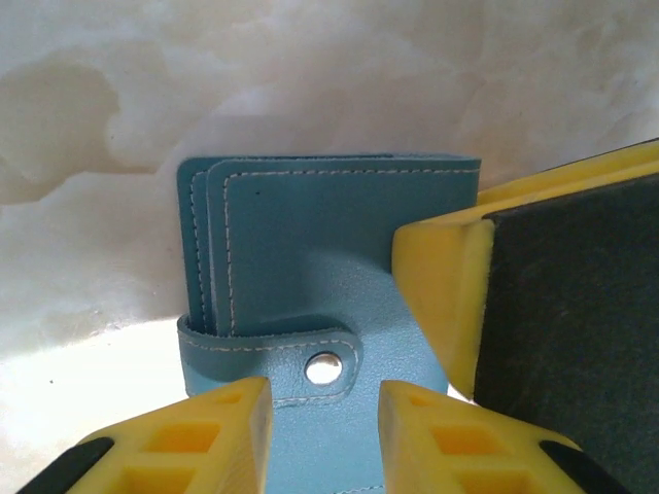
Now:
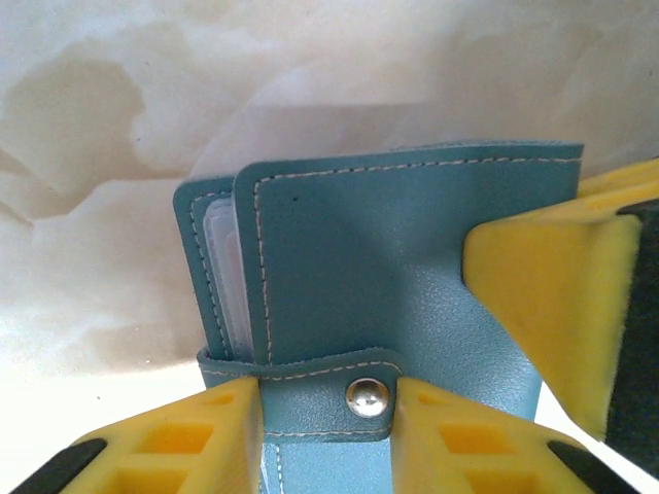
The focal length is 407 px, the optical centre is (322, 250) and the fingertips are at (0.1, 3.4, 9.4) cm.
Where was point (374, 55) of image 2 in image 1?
[319, 81]
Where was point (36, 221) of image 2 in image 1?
[6, 207]
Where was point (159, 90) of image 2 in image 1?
[134, 95]
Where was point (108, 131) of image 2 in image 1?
[84, 128]
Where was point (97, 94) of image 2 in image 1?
[76, 94]
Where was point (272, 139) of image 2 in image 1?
[232, 143]
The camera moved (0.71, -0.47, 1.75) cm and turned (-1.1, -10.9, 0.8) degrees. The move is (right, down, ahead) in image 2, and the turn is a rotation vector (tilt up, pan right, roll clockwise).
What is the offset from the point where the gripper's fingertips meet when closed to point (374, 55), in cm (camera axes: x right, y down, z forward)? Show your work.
Match in image 1: (319, 81)
Lens distortion: small
With the camera's turn undone = (319, 81) rotated by (1.1, 10.9, -0.8) degrees = (395, 68)
Disparity in x = 395 − 374 = 21 px
Pixels from centre = 395 − 322 = 73 px
Depth = (focal length × move right − pixels from centre × move ahead) / disparity = (407 × 0.71 − 73 × 1.75) / 21 = (288.97 − 127.75) / 21 = 161.22 / 21 = 7.7 cm
Right of the camera = (x − centre x) × depth / focal length = (374 − 322) × 7.7 / 407 = 1.0 cm
Down from the camera = (y − centre y) × depth / focal length = (55 − 250) × 7.7 / 407 = -3.7 cm
From the fingertips = (right, down, depth) − fingertips = (1.0, -3.7, 7.7) − (0.1, 3.4, 9.4) = (0.9, -7.1, -1.7) cm
If I closed now, would that point be between the fingertips? no
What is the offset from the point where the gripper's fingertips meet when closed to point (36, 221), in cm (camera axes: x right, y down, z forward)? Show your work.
Match in image 1: (6, 207)
Lens distortion: small
With the camera's turn undone = (6, 207) rotated by (1.1, 10.9, -0.8) degrees = (114, 208)
Disparity in x = 114 − 36 = 78 px
Pixels from centre = 114 − 322 = -208 px
Depth = (focal length × move right − pixels from centre × move ahead) / disparity = (407 × 0.71 − (-208) × 1.75) / 78 = (288.97 − (-364)) / 78 = 652.97 / 78 = 8.4 cm
Right of the camera = (x − centre x) × depth / focal length = (36 − 322) × 8.4 / 407 = -5.9 cm
Down from the camera = (y − centre y) × depth / focal length = (221 − 250) × 8.4 / 407 = -0.6 cm
From the fingertips = (right, down, depth) − fingertips = (-5.9, -0.6, 8.4) − (0.1, 3.4, 9.4) = (-6.0, -4.0, -1.0) cm
If I closed now, would that point be between the fingertips? no
